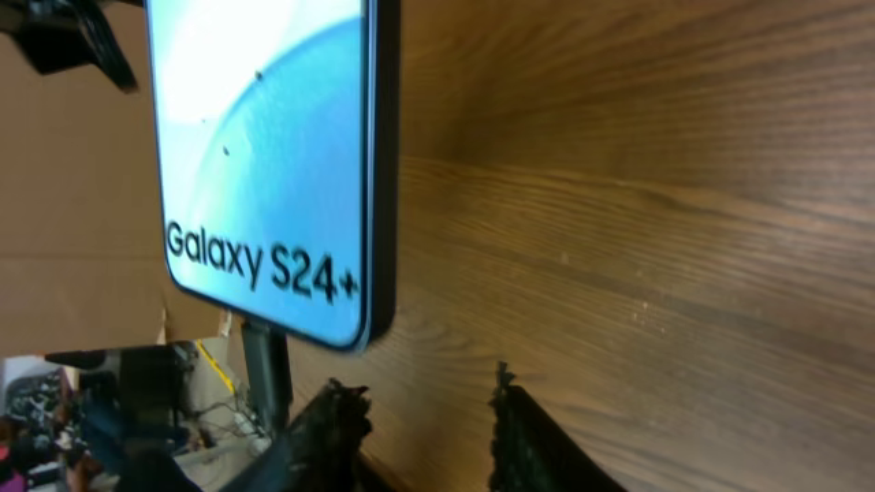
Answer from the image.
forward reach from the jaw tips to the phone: 16mm
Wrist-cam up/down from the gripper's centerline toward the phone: Up
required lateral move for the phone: Left
